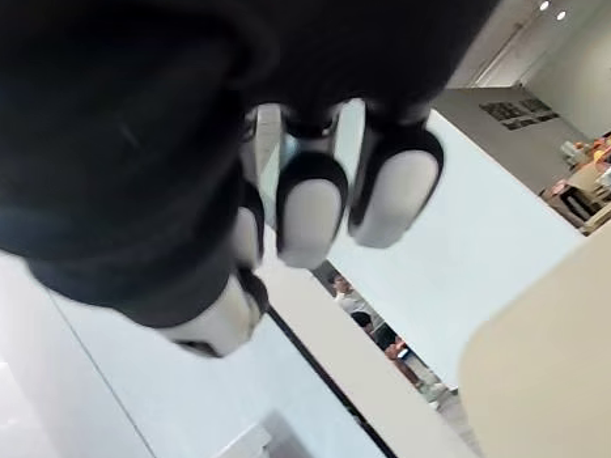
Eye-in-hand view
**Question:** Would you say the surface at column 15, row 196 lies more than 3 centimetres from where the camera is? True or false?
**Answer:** True.

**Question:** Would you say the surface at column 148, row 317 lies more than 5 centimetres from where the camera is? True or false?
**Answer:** True.

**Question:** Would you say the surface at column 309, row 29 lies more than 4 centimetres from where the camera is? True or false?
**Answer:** True.

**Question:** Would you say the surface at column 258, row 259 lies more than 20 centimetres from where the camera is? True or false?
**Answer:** False.

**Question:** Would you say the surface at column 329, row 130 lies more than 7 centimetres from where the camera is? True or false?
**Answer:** True.

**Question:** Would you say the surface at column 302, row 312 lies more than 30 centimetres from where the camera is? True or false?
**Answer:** True.

